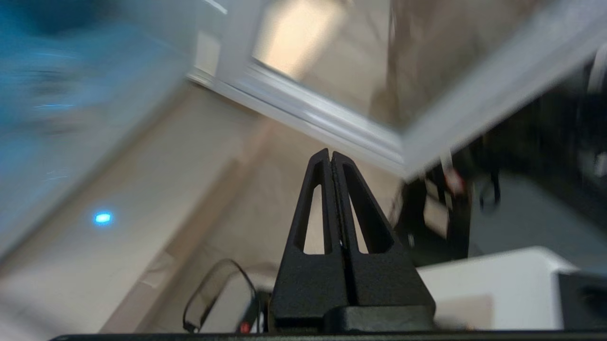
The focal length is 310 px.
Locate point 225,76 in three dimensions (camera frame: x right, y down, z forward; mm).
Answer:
(-112, -142, 442)

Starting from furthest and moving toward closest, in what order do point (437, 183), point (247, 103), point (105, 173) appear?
point (437, 183)
point (247, 103)
point (105, 173)

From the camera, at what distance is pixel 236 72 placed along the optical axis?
1.445 ft

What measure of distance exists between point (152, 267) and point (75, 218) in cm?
10.4

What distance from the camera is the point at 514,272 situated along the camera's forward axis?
0.936 feet

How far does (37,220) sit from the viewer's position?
317mm

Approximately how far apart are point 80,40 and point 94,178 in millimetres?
188

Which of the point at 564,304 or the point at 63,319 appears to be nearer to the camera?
the point at 564,304

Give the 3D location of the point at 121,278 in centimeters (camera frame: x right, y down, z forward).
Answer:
(-20.8, 11.8, 35.0)

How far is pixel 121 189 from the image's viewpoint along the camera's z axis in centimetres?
39.2

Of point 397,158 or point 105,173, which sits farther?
point 397,158

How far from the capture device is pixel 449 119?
0.451m

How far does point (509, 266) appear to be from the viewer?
295 mm

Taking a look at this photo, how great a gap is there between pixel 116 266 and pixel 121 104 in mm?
202

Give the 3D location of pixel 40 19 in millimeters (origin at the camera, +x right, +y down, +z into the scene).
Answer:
(-309, -183, 362)

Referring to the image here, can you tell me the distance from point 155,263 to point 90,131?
17.7 centimetres

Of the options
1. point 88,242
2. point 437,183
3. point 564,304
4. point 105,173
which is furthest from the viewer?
point 437,183

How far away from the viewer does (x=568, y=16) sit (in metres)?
0.324

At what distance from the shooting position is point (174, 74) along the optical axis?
446 millimetres

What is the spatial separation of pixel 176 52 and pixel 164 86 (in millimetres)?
50

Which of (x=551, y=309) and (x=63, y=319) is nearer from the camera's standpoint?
(x=551, y=309)

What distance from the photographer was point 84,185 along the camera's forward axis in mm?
374

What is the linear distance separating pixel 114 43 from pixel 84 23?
0.038 meters
